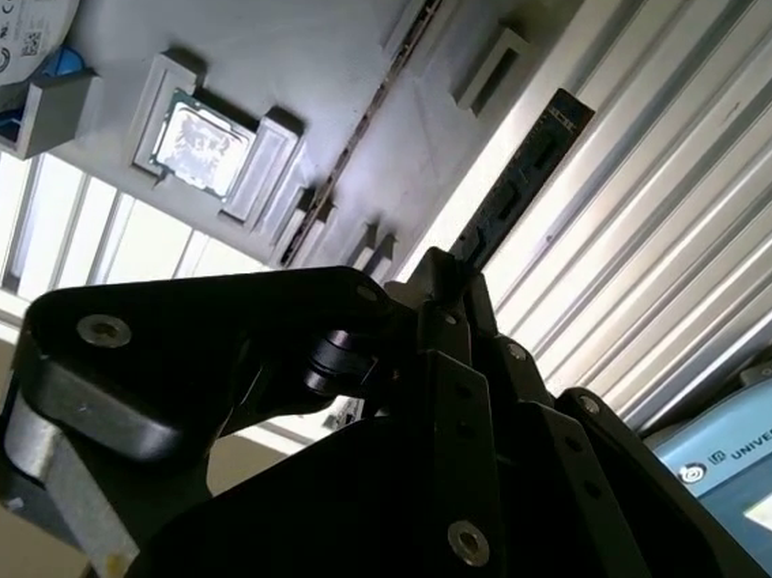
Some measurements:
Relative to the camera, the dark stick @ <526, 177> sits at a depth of 13.5 cm.
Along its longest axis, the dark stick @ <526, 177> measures 5.0 cm.
